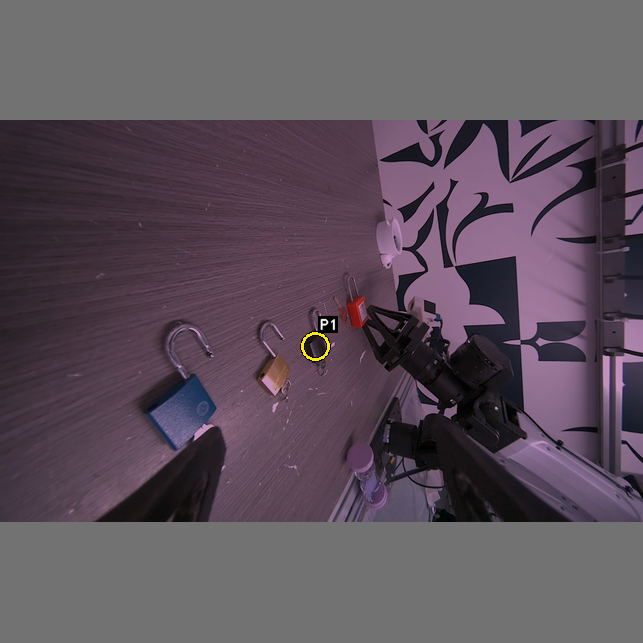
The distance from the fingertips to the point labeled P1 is 21.5 centimeters.
